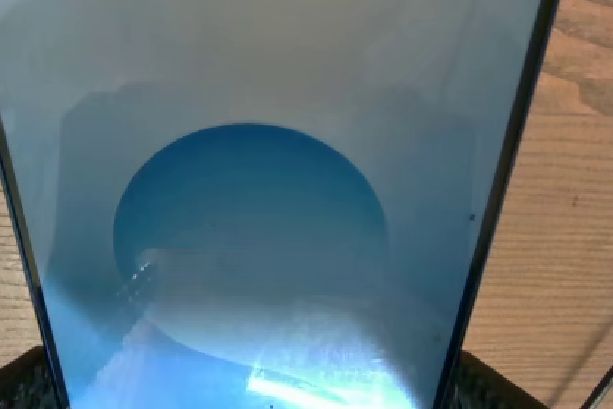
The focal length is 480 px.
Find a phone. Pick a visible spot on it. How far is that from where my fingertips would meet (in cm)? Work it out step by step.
Where the fingertips would meet: pixel (251, 375), depth ≈ 9.5 cm
Phone: pixel (257, 96), depth ≈ 6.5 cm
Ahead = object depth - fingertip depth = 6.5 - 9.5 = -3.0 cm
Right of the fingertips ≈ 0.1 cm
Down from the fingertips ≈ -4.9 cm
Straight-line distance = √(ahead² + right² + down²) = √((-3.0)² + 0.1² + (-4.9)²) = 5.7 cm
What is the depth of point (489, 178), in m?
0.069
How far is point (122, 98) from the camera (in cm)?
6.6
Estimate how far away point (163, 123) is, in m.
0.067
